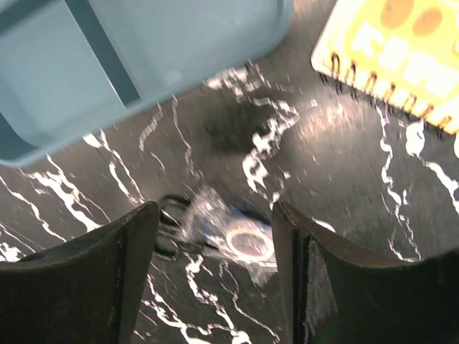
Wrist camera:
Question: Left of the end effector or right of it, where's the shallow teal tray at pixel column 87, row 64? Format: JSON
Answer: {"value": "left"}

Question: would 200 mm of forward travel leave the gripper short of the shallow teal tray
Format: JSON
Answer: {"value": false}

